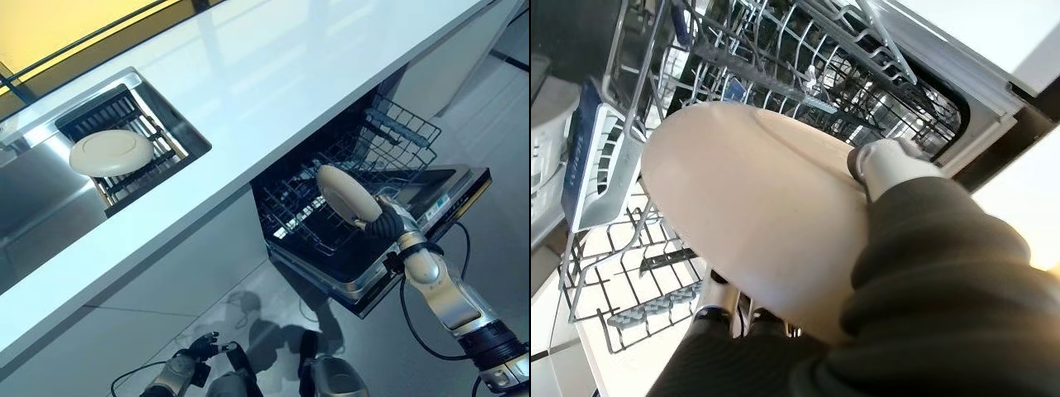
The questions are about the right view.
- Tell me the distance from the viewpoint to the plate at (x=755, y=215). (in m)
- 0.084 metres.
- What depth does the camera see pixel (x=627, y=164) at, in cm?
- 28.6 centimetres.
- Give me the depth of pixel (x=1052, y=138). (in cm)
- 22.2 centimetres.
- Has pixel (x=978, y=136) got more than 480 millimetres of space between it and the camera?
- No.
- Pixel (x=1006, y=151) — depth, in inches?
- 9.7 inches.
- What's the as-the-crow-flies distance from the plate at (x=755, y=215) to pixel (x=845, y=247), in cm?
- 3.1 centimetres.
